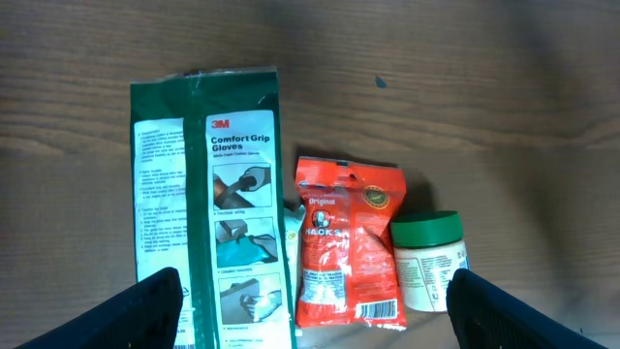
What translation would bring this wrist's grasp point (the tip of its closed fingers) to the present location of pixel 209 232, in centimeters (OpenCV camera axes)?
(-8.6, 1.4, 17.0)

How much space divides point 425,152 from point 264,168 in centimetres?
18.9

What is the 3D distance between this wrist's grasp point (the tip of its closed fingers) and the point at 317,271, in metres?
0.20

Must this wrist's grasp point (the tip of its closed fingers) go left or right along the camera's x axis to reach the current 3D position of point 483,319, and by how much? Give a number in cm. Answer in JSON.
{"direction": "right", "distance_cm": 4.3}

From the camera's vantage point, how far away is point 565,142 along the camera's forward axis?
15.73 inches

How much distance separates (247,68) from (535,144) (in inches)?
14.12

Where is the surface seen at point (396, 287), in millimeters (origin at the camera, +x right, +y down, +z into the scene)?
(81, 109, 305)

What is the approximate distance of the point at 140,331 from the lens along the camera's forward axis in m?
0.08

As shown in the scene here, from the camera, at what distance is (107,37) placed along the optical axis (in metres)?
0.30

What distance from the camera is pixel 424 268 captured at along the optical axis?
0.913 ft

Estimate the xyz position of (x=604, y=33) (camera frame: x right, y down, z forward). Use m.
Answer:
(0.402, -0.195, 0.430)

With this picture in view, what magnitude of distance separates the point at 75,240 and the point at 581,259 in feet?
1.84

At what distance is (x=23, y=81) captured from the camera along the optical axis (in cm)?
27.8

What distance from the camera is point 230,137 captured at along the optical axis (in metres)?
0.28

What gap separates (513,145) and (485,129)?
43mm

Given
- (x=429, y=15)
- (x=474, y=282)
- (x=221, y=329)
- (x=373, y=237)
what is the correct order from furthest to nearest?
(x=429, y=15)
(x=373, y=237)
(x=221, y=329)
(x=474, y=282)

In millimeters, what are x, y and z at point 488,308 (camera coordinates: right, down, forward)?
(42, 32, 74)

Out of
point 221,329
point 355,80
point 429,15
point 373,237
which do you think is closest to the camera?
point 221,329

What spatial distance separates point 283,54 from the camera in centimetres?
33.1

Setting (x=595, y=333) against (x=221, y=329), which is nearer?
(x=221, y=329)

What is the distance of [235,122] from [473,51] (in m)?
0.30

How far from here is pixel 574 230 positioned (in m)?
0.39

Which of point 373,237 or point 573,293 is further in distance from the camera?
point 573,293

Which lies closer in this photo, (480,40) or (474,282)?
(474,282)

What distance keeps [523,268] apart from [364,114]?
26.4 centimetres

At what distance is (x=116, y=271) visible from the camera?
0.920 ft

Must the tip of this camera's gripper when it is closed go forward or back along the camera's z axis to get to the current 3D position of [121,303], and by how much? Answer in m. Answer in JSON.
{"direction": "back", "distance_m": 0.023}
